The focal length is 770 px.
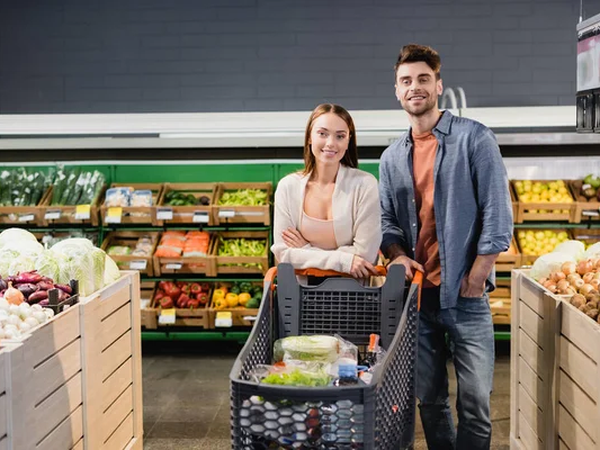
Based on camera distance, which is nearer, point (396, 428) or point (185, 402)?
point (396, 428)

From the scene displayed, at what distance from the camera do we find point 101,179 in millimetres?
6820

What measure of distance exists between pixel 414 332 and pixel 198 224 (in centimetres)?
423

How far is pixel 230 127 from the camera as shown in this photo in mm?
5851

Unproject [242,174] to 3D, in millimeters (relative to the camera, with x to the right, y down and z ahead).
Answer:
(-520, -454, 6941)

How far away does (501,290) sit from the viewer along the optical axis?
21.5 ft

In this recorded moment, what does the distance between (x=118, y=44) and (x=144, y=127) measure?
11.5 feet

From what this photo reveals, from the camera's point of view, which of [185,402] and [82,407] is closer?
[82,407]

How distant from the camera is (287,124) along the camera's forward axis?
6.00 meters

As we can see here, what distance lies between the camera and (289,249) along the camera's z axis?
10.2 ft

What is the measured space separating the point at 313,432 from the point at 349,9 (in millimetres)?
7275

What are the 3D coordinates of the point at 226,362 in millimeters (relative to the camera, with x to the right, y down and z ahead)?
(-619, 1166, 6481)

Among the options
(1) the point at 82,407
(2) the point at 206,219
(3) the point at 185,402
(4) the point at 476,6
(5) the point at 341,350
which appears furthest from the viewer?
(4) the point at 476,6

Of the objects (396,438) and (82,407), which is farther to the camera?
(82,407)

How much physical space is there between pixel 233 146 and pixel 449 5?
374 centimetres

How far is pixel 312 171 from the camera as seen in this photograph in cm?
324

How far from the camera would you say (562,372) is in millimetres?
3332

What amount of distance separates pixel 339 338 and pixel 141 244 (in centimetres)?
415

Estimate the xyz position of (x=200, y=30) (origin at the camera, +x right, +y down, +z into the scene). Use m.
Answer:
(-1.15, -2.26, 8.92)

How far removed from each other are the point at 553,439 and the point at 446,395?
520 mm

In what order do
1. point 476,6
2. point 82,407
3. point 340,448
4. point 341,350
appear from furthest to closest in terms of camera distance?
1. point 476,6
2. point 82,407
3. point 341,350
4. point 340,448

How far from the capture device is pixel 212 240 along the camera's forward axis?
22.1 feet

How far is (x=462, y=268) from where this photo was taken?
3341 millimetres
